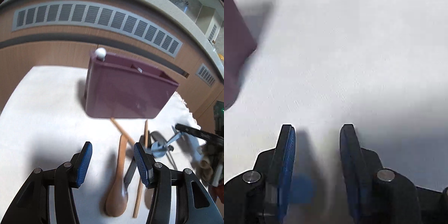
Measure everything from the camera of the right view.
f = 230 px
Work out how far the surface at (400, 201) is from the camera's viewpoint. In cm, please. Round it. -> Maybe 7 cm.
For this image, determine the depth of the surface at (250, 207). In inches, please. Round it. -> Around 3 in.
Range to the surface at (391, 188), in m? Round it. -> Maybe 0.08 m.
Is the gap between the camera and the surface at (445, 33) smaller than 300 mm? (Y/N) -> Y
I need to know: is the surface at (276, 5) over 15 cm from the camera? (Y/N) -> Y
